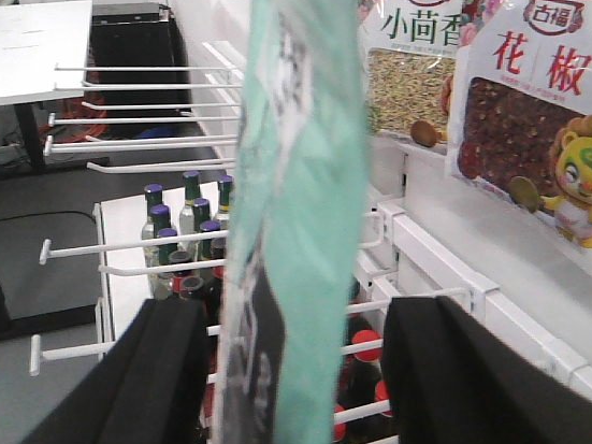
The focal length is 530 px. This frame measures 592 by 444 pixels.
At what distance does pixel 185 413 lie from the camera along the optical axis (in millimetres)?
92

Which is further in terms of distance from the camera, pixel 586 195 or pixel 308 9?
pixel 586 195

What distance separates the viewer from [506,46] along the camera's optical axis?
0.314m

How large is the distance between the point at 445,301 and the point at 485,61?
0.875 ft

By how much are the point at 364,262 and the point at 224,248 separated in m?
0.210

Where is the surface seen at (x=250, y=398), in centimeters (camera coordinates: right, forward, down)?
(-0.9, 11.0, 3.6)

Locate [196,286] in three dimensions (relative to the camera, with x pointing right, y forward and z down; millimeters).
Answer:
(-126, 674, 81)

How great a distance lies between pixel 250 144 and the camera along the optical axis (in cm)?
11.9

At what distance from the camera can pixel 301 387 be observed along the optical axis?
9.3cm

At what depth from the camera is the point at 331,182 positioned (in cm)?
8.7

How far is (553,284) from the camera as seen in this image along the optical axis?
39.1 cm

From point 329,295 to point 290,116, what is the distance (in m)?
0.033

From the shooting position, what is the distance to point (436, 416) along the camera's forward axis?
83 millimetres

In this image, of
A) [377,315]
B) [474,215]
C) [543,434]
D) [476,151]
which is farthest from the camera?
[377,315]

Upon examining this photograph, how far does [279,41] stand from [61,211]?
8.711 ft

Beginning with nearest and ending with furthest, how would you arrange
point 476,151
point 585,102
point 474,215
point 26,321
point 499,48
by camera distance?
point 585,102
point 499,48
point 476,151
point 474,215
point 26,321

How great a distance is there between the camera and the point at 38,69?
138.9 cm

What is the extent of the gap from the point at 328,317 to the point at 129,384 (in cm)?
3.3

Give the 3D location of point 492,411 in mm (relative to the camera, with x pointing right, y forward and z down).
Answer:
(29, 81, 28)

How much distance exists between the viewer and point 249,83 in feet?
0.398

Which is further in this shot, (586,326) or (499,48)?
(586,326)

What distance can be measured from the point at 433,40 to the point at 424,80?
0.029 m

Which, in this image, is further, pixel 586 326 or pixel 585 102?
pixel 586 326
